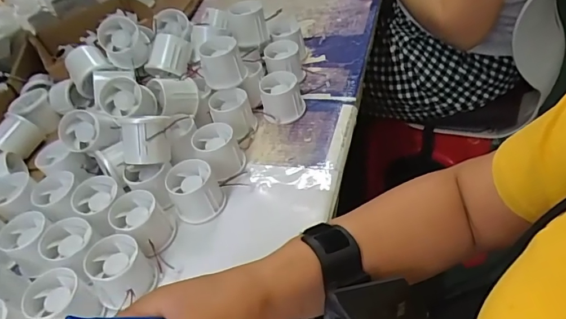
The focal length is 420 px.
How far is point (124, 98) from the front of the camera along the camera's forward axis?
513 millimetres

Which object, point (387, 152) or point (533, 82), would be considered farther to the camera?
point (387, 152)

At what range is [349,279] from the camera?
0.309 meters

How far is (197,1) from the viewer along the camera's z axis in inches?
35.03

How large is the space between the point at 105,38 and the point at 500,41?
65.0 centimetres

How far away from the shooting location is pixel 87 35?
2.588ft

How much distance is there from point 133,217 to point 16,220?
0.441 ft

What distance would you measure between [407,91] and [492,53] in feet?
0.541

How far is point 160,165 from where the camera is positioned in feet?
1.627

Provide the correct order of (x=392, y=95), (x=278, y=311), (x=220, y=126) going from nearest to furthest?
(x=278, y=311)
(x=220, y=126)
(x=392, y=95)

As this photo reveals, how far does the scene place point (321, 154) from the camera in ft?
1.711

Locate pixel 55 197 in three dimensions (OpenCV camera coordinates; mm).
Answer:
(-267, 44, 510)

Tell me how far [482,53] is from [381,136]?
262mm

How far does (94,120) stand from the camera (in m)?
0.515

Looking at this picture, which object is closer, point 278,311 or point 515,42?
point 278,311

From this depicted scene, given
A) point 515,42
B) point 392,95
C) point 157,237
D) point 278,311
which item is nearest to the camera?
point 278,311

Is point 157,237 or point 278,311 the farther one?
point 157,237

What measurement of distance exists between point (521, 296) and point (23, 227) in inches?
18.98

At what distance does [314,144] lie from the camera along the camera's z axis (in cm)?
53.6

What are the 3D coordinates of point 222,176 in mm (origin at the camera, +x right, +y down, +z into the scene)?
(-72, 20, 519)

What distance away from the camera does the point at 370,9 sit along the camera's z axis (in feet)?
2.500

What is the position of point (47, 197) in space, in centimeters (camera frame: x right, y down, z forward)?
(-27.6, 4.4, 50.9)

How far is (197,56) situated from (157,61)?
56mm
